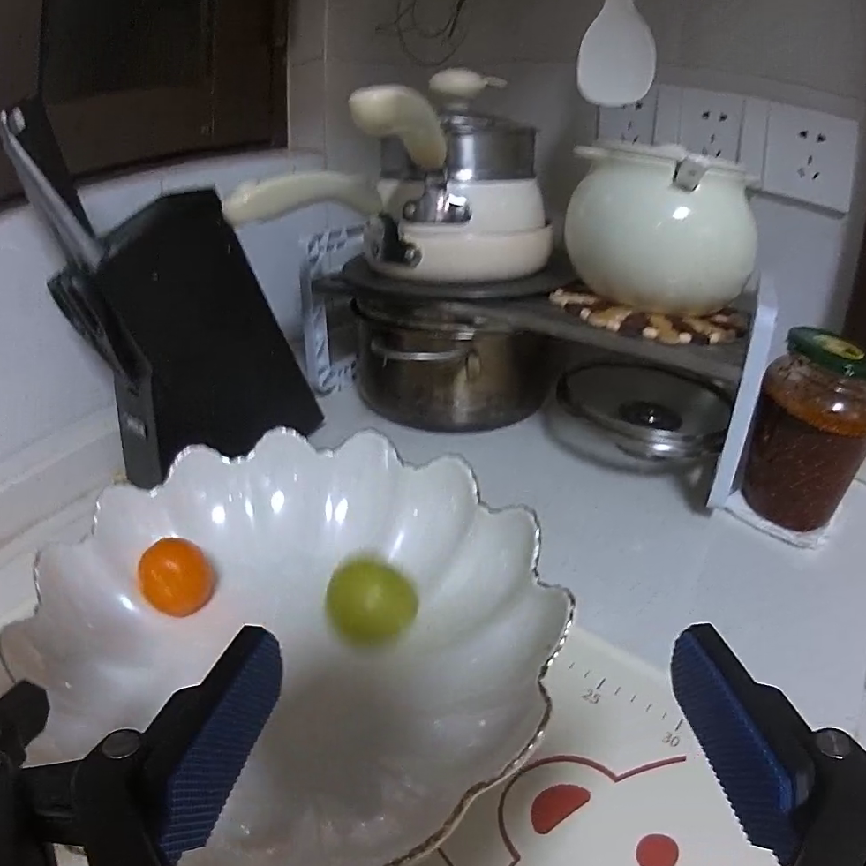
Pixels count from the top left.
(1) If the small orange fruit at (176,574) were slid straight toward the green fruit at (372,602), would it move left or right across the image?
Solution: Right.
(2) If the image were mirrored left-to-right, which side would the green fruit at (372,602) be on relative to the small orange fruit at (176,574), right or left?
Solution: Left.
